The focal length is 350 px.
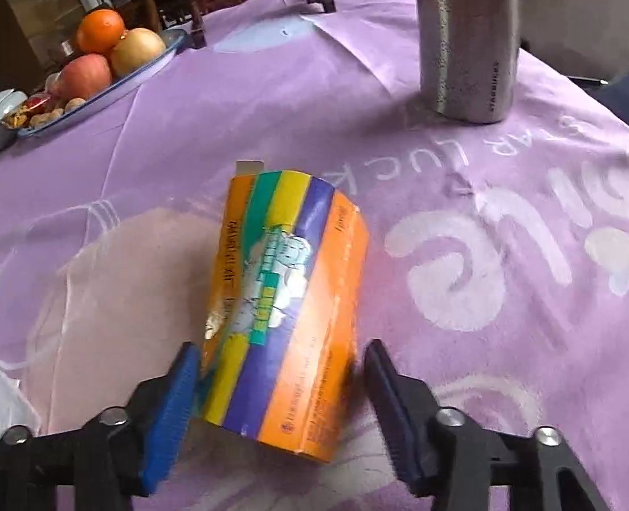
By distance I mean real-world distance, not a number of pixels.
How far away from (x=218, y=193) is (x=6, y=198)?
0.31 meters

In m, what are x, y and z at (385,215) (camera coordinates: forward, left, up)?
(0.172, -0.036, 0.020)

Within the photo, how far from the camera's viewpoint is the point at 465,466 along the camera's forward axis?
0.06m

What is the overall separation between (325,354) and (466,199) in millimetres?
116

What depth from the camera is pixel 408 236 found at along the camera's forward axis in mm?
162

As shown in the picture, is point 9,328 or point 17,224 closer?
point 9,328

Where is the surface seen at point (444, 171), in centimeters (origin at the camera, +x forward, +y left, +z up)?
(18.5, -7.4, 4.7)

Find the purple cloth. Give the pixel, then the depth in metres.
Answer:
(482,351), 0.122 metres

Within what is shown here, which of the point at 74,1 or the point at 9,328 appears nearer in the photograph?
the point at 9,328

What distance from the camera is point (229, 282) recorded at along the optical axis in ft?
0.42

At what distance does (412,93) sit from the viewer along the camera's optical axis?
0.24m

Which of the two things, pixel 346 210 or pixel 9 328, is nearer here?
pixel 346 210

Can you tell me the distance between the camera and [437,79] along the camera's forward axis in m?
0.21

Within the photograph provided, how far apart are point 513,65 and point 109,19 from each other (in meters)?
0.48

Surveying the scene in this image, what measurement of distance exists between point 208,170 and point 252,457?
7.00 inches

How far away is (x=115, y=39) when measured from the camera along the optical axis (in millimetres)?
363

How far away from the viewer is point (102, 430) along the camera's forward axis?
63mm

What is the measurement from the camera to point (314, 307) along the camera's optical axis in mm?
112
